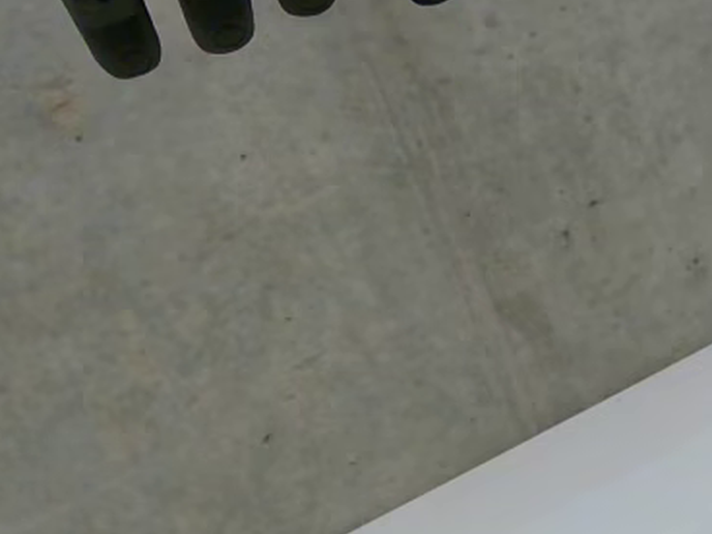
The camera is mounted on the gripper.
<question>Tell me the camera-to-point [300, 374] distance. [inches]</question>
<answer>about 24.9 inches</answer>
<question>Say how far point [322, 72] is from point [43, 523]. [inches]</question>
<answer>about 16.3 inches</answer>
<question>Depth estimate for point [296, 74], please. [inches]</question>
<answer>about 25.4 inches</answer>
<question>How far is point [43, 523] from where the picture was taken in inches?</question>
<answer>about 23.6 inches</answer>
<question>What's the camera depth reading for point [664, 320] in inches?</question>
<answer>about 26.8 inches</answer>
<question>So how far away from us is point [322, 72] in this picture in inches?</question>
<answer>about 25.5 inches</answer>
